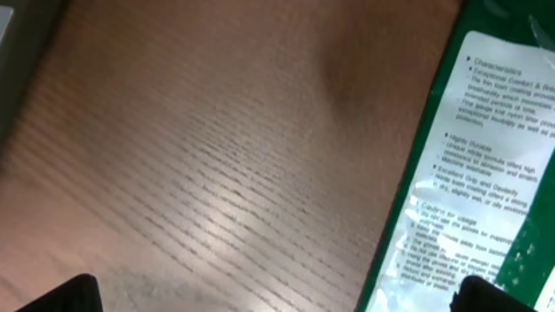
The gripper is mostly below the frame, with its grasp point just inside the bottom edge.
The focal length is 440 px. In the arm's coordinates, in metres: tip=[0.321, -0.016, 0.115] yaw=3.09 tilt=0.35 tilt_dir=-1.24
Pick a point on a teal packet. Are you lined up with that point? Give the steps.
Teal packet: pixel (547, 197)
Going straight down, the gripper lands at: (304, 180)
Gap right in the picture ≈ 0.107 m
Gap up in the picture ≈ 0.001 m
Picture right, in the arm's axes = (cos(yaw), sin(yaw)) = (cos(3.09), sin(3.09)) = (-0.999, 0.052)
Picture up, in the arm's axes = (-sin(yaw), cos(yaw)) = (-0.052, -0.999)
Move = gap right · picture right + gap up · picture up = 0.107 · (-0.999, 0.052) + 0.001 · (-0.052, -0.999) = (-0.107, 0.005) m
Target = tip + move = (0.321, -0.016) + (-0.107, 0.005) = (0.214, -0.011) m
Length of the move = √((-0.107)² + 0.005²) = 0.107 m
Lined up (within 0.02 m)? 0.107 ≥ 0.02, so no
